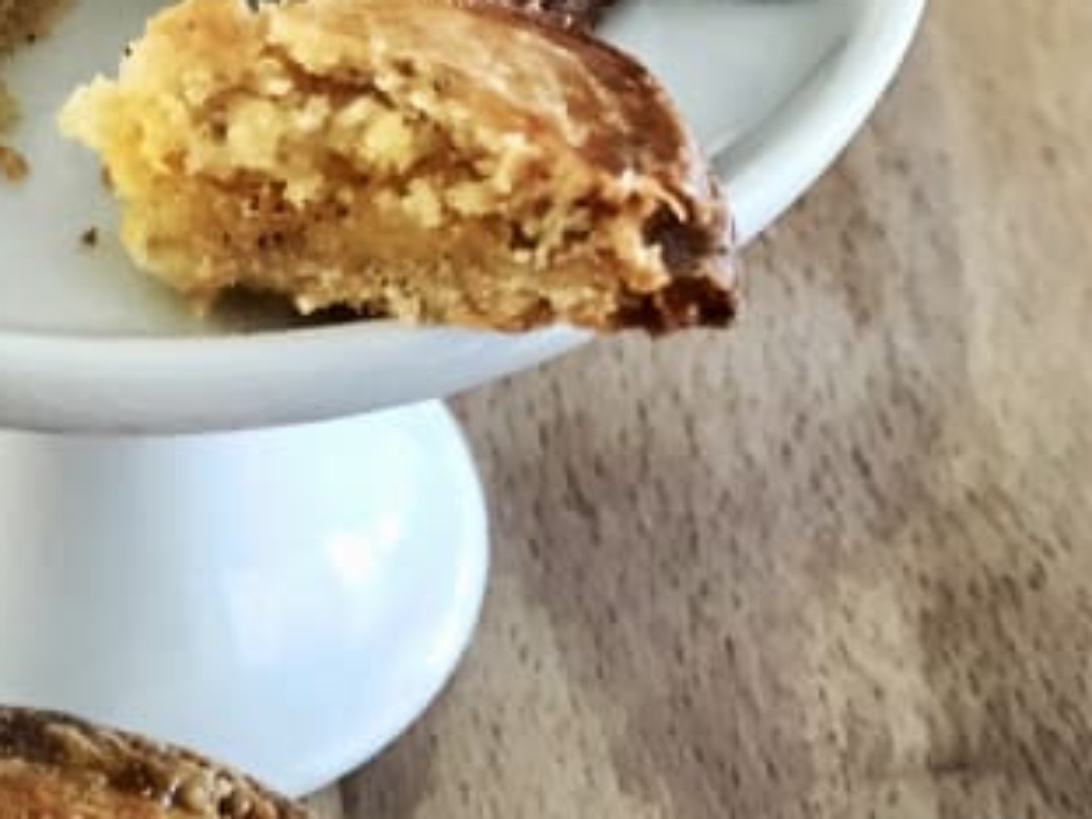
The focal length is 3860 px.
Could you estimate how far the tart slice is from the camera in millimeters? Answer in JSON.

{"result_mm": 320}

